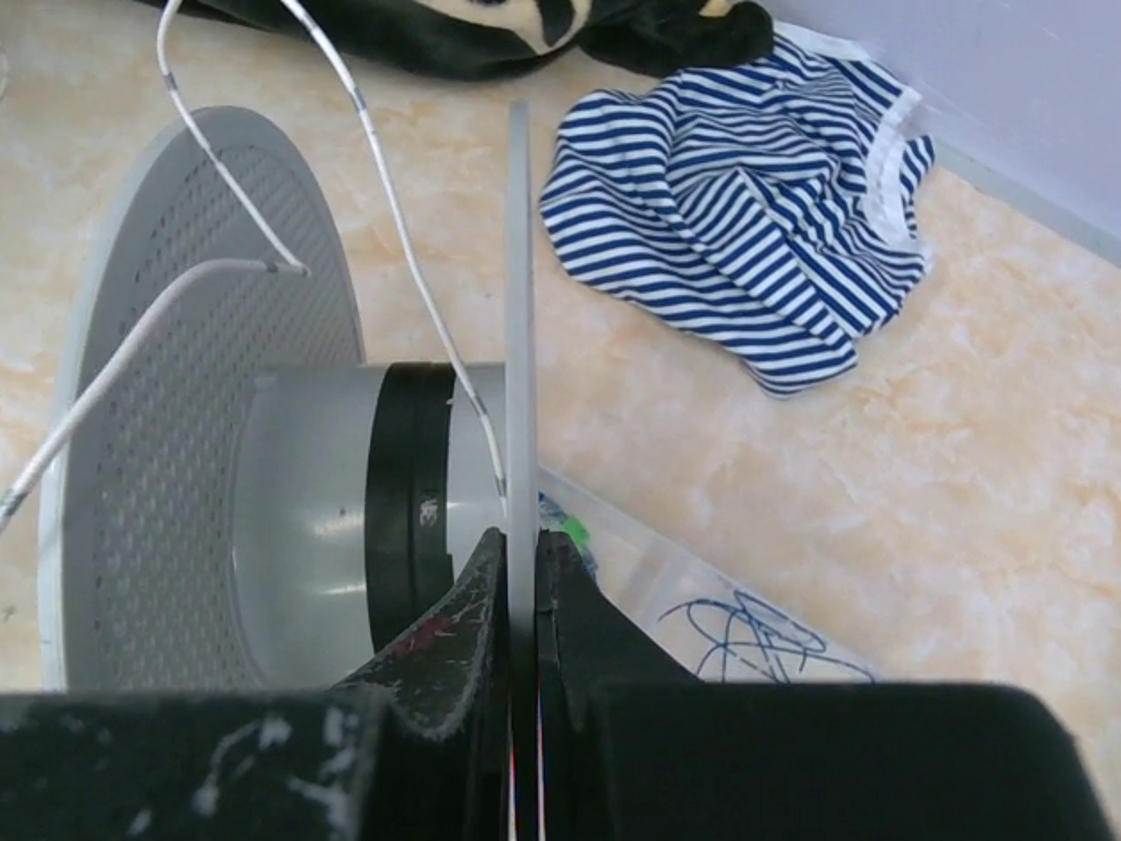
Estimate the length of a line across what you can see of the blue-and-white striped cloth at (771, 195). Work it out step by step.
Physical size ≈ 22.6 cm
Edges: (595, 91), (917, 281)
Size in pixels = √((917 - 595)² + (281 - 91)²) = 374 px
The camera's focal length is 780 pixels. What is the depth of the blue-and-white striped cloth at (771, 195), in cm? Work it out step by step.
Distance = focal length × physical size / size in pixels = 780 × 22.6 / 374 = 47.1 cm
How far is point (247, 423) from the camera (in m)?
0.162
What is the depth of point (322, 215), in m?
0.200
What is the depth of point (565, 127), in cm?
48.3
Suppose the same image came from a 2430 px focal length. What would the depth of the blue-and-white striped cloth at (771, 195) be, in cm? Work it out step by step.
Distance = focal length × physical size / size in pixels = 2430 × 22.6 / 374 = 146.8 cm
